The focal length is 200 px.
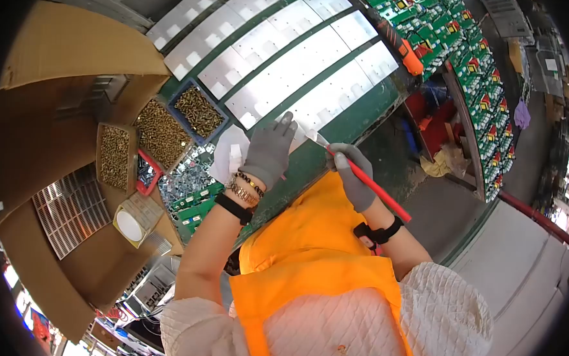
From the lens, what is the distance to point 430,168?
1.037 metres

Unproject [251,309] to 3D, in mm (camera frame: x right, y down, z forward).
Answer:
(-38, 153, 193)

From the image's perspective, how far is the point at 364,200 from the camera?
0.367m

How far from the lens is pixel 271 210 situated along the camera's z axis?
541 mm

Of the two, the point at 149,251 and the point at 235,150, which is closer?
the point at 235,150

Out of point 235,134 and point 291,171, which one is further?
point 291,171

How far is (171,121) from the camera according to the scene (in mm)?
420

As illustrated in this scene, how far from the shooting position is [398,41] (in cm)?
36.7

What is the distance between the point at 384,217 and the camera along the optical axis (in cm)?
36.1

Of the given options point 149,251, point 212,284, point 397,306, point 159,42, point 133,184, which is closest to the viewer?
point 397,306

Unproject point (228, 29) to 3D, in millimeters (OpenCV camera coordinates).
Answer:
(-133, -346, 356)

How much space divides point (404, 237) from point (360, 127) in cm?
29.2

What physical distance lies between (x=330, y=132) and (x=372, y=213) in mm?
216

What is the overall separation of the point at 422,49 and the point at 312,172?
1.652 feet

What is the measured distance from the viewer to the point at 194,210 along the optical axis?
51.0 centimetres

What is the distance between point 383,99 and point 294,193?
35.1 centimetres

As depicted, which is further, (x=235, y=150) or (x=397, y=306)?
(x=235, y=150)

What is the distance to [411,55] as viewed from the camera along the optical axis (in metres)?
0.381

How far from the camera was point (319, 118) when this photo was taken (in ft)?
1.451

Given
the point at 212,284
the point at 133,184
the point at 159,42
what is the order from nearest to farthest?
1. the point at 212,284
2. the point at 159,42
3. the point at 133,184

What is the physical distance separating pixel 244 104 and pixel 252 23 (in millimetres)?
215

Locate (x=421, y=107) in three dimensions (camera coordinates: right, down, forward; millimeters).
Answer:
(772, -392, 872)

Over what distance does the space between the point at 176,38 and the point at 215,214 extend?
0.442 m
